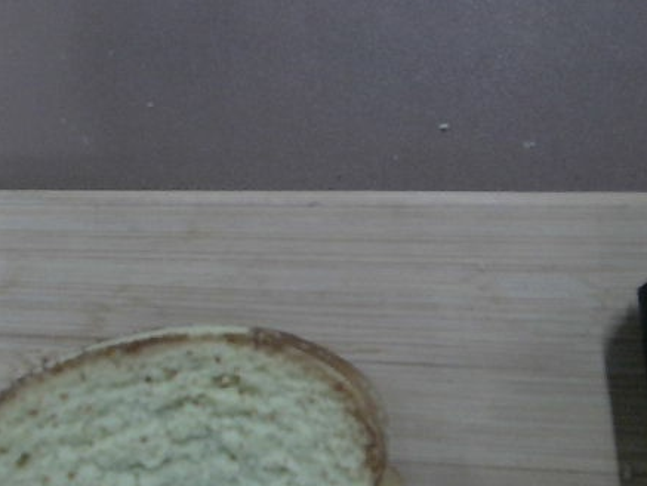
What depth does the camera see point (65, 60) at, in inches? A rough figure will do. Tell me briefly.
The z-distance from the camera to point (65, 60) is 8 inches.
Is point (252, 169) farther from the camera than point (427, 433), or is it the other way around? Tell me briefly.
Out of point (252, 169) and point (427, 433), the one further from the camera is point (252, 169).
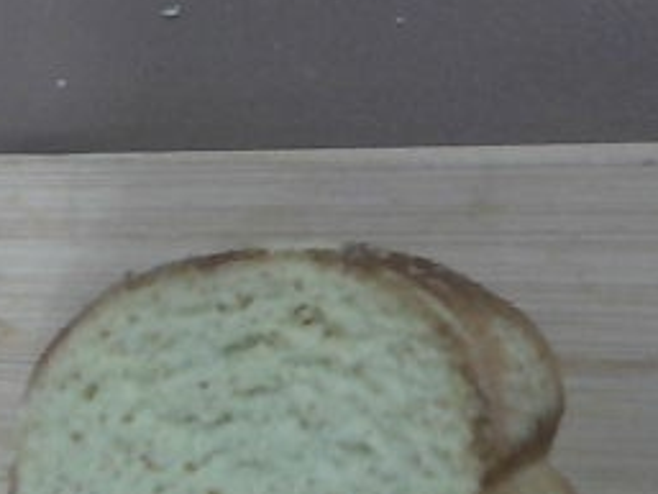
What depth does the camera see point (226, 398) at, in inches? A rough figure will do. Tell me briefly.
The z-distance from the camera to point (226, 398) is 7 inches.
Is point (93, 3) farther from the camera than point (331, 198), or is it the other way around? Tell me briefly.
Out of point (93, 3) and point (331, 198), the one further from the camera is point (93, 3).
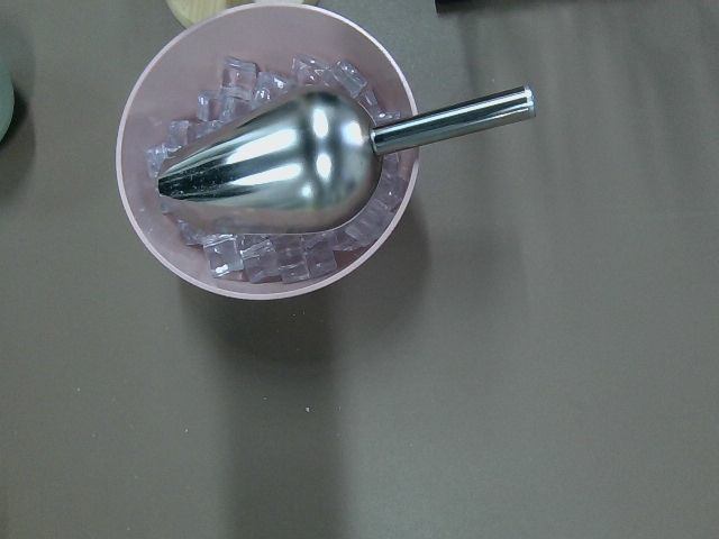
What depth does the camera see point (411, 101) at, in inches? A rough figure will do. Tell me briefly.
The z-distance from the camera to point (411, 101) is 13 inches.
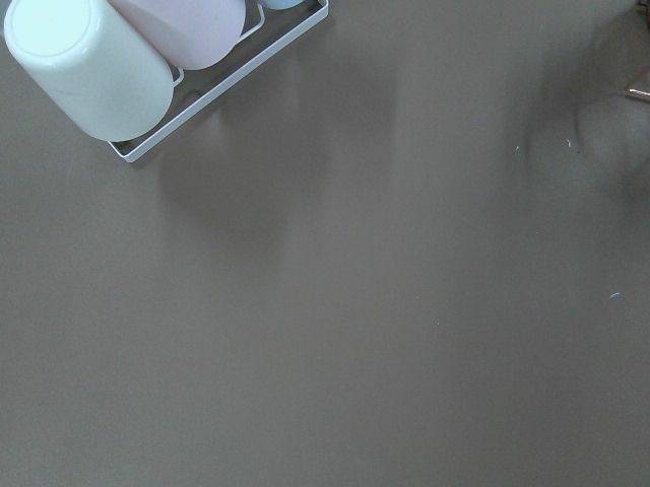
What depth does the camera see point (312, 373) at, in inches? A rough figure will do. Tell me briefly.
The z-distance from the camera to point (312, 373) is 15 inches.
